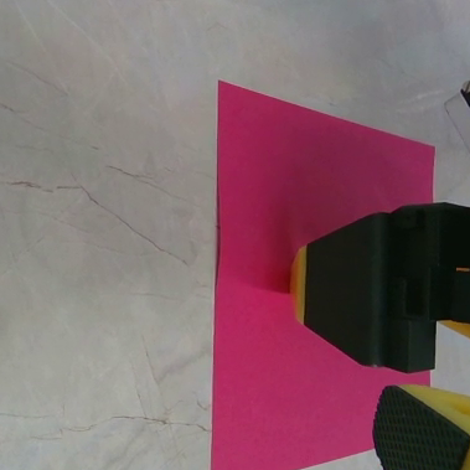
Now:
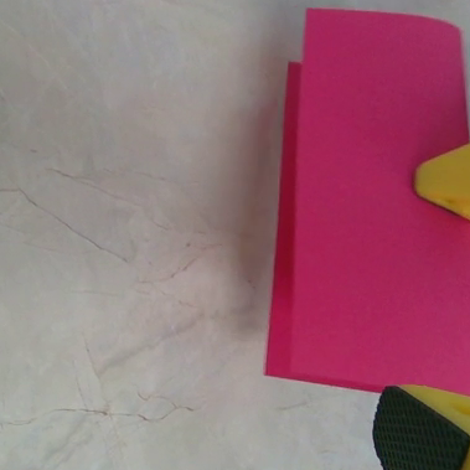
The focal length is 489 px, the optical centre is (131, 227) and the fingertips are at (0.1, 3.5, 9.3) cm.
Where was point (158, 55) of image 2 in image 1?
[216, 52]
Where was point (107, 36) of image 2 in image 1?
[167, 33]
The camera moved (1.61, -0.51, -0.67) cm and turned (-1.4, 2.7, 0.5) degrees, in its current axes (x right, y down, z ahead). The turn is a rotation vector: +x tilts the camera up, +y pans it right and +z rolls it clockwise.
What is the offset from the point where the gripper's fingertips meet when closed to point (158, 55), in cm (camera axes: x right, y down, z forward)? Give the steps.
In image 1: (216, 52)
Lens distortion: small
Corrected for the turn = (216, 52) rotated by (1.4, -2.7, -0.5) degrees = (192, 39)
Parallax in x = 192 - 158 = 34 px
Pixels from centre = 192 - 131 = 61 px
Depth = (focal length * move right - pixels from centre * move ahead) / parallax = (489 * 1.61 - 61 * (-0.67)) / 34 = (787.29 - (-40.87)) / 34 = 828.16 / 34 = 24.4 cm
Right of the camera = (x - centre x) * depth / focal length = (158 - 131) * 24.4 / 489 = 1.3 cm
Down from the camera = (y - centre y) * depth / focal length = (55 - 227) * 24.4 / 489 = -8.6 cm
Offset = (right, down, depth) - fingertips = (1.3, -8.6, 24.4) - (0.1, 3.5, 9.3) = (1.2, -12.1, 15.1) cm
Would closing now pinch that exact spot? no
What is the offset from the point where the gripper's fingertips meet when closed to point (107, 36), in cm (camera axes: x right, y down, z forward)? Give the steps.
In image 1: (167, 33)
Lens distortion: small
Corrected for the turn = (167, 33) rotated by (1.4, -2.7, -0.5) degrees = (142, 19)
Parallax in x = 142 - 107 = 35 px
Pixels from centre = 142 - 131 = 11 px
Depth = (focal length * move right - pixels from centre * move ahead) / parallax = (489 * 1.61 - 11 * (-0.67)) / 35 = (787.29 - (-7.37)) / 35 = 794.66 / 35 = 22.7 cm
Right of the camera = (x - centre x) * depth / focal length = (107 - 131) * 22.7 / 489 = -1.1 cm
Down from the camera = (y - centre y) * depth / focal length = (36 - 227) * 22.7 / 489 = -8.9 cm
Offset = (right, down, depth) - fingertips = (-1.1, -8.9, 22.7) - (0.1, 3.5, 9.3) = (-1.2, -12.4, 13.4) cm
Would closing now pinch that exact spot? no
